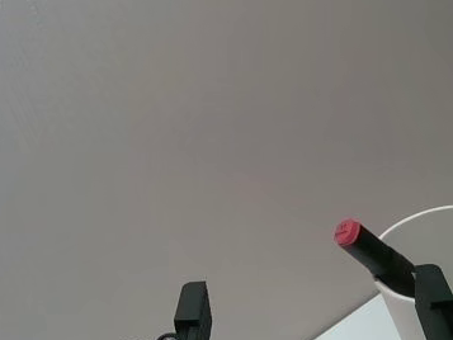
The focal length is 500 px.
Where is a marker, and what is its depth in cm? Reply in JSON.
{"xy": [376, 255], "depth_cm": 25.4}
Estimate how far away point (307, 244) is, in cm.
38.9
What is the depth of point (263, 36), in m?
0.350
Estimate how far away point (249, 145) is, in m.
0.355
